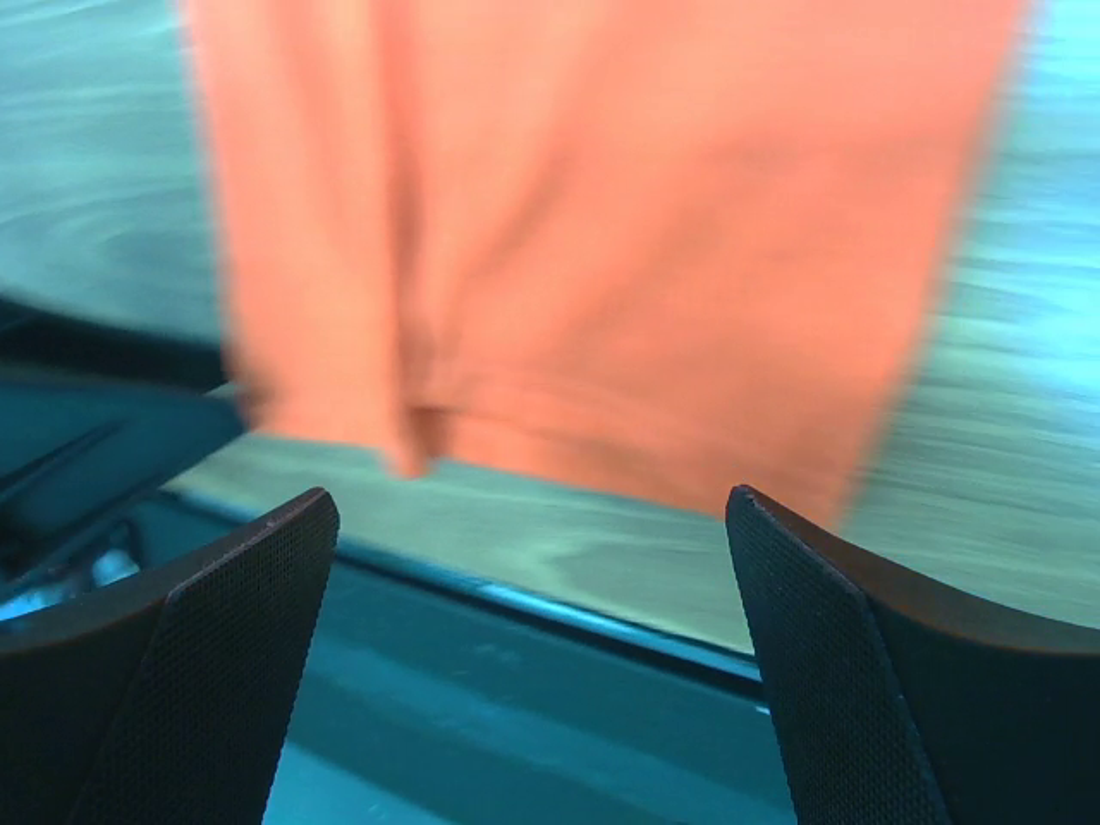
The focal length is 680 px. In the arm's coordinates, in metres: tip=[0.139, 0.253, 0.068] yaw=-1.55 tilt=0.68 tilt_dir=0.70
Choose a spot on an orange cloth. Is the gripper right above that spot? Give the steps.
Orange cloth: at (602, 244)
Going straight down, the gripper lands at: (621, 423)
Offset right in the picture ≈ -0.006 m
Offset up in the picture ≈ 0.050 m
Picture right, in the arm's axes = (cos(yaw), sin(yaw)) = (cos(-1.55), sin(-1.55)) = (0.021, -1.000)
Picture up, in the arm's axes = (-sin(yaw), cos(yaw)) = (1.000, 0.021)
Move = offset right × picture right + offset up × picture up = -0.006 × (0.021, -1.000) + 0.050 × (1.000, 0.021) = (0.050, 0.007) m
Target = tip + move = (0.139, 0.253) + (0.050, 0.007) = (0.189, 0.260) m
Distance to move = √(0.050² + 0.007²) = 0.050 m
Lined up (within 0.02 m)? 0.050 ≥ 0.02, so no
